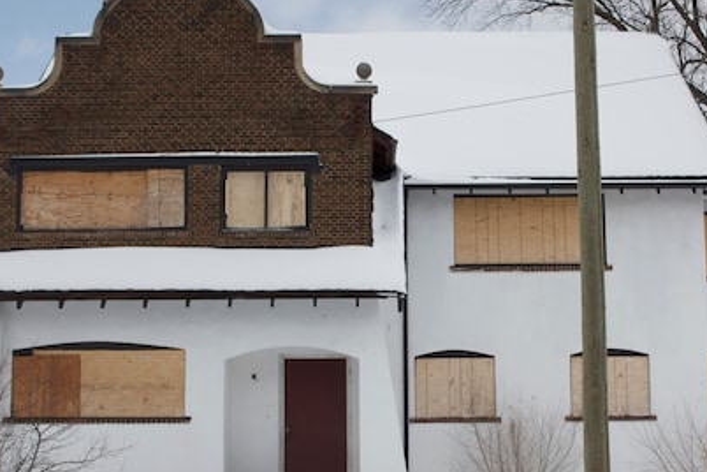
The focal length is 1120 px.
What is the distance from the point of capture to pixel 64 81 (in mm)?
19239

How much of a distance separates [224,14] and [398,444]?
776cm

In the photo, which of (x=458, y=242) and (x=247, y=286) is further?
(x=458, y=242)

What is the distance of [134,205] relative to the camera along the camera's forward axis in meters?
19.0

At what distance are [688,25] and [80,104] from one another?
2050cm

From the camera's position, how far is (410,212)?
69.8ft

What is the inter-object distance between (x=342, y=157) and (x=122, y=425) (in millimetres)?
5680

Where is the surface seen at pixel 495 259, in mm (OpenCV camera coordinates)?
(2678, 447, 21152)

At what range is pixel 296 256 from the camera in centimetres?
1860

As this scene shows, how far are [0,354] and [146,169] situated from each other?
3841mm

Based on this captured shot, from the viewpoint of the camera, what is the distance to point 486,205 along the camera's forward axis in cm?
2129

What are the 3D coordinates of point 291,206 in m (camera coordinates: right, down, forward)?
(-1.05, -0.48, 18.98)

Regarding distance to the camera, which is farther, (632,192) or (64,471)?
(632,192)

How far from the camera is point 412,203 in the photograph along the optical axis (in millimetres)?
21257

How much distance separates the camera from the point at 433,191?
833 inches

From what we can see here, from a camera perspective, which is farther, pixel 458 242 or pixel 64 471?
pixel 458 242

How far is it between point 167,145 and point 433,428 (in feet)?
22.9

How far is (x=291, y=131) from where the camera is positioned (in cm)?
1906

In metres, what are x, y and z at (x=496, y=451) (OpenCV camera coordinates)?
(2.61, 3.92, 20.23)

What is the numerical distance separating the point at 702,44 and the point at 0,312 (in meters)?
22.5

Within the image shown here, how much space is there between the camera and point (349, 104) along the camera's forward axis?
752 inches
